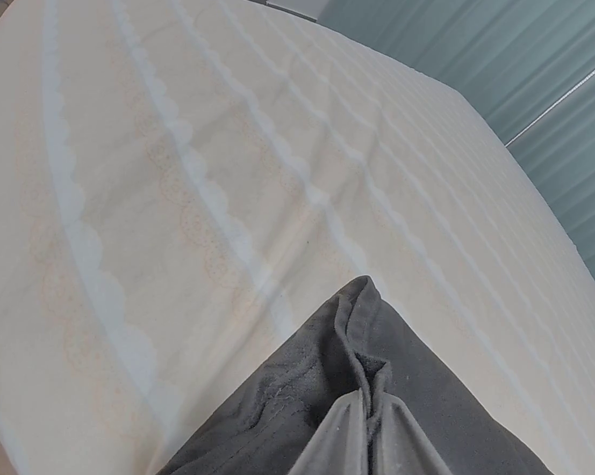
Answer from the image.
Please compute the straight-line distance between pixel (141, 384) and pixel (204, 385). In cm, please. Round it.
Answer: 3cm.
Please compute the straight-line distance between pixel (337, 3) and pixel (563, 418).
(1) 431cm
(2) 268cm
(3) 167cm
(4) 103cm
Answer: (2)
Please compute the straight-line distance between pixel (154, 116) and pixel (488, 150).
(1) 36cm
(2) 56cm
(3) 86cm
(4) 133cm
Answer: (3)
